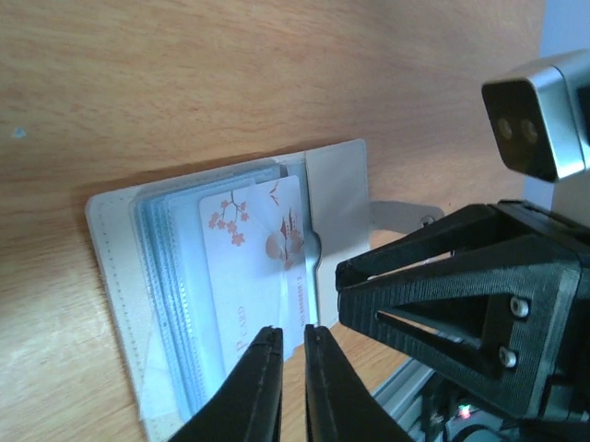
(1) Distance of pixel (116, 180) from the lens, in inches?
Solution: 4.7
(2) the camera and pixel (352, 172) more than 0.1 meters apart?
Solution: yes
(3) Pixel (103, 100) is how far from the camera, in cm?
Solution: 11.4
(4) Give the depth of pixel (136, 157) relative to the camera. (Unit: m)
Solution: 0.124
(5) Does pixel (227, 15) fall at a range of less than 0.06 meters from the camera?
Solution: no
